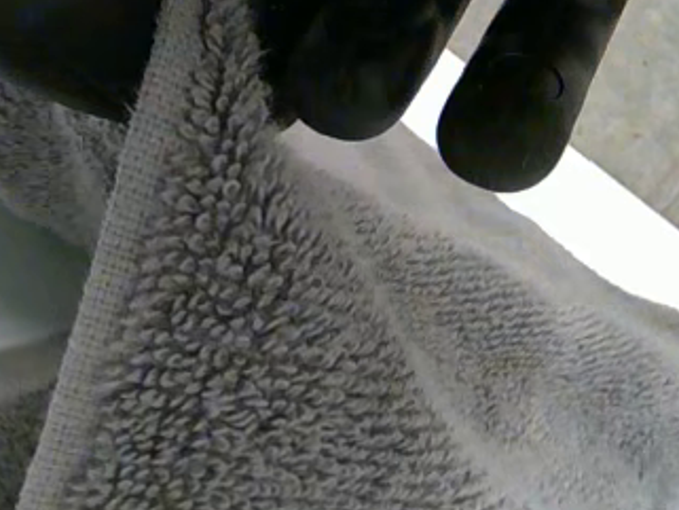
Question: I need to know: is the spot at pixel [671, 159] over 32 centimetres from the camera?
(A) No (B) Yes
Answer: (B) Yes

Question: Depth reading at the spot at pixel [656, 111]?
(A) 41.1 centimetres (B) 68.3 centimetres (C) 24.8 centimetres (D) 113.5 centimetres
Answer: (B) 68.3 centimetres

Question: I need the actual distance from the spot at pixel [595, 104] to the spot at pixel [675, 214], not the on-screen one.
(A) 49.0 centimetres (B) 23.2 centimetres (C) 11.0 centimetres
Answer: (C) 11.0 centimetres

Question: I want to know how far the spot at pixel [669, 238] is from the spot at pixel [656, 111].
(A) 10.4 centimetres (B) 21.9 centimetres (C) 45.9 centimetres
Answer: (A) 10.4 centimetres

Question: Estimate the camera's range to the spot at pixel [675, 214].
(A) 378.0 centimetres (B) 120.9 centimetres (C) 68.4 centimetres (D) 213.8 centimetres
Answer: (C) 68.4 centimetres

Question: What's the length of the vector from the spot at pixel [671, 159] to the spot at pixel [595, 149]?
(A) 27.4 centimetres (B) 12.9 centimetres (C) 58.3 centimetres (D) 6.1 centimetres
Answer: (D) 6.1 centimetres

